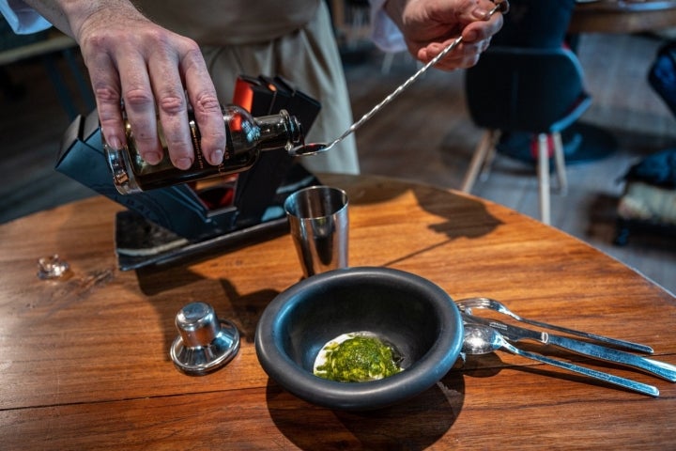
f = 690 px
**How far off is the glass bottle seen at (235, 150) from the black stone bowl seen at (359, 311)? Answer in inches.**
around 7.0 in

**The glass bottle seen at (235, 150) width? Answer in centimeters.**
around 5.8 cm

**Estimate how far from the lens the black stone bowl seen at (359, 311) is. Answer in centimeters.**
around 61.6 cm

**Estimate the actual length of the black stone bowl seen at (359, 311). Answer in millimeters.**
around 173 mm

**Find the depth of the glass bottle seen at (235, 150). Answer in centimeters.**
around 59.1 cm

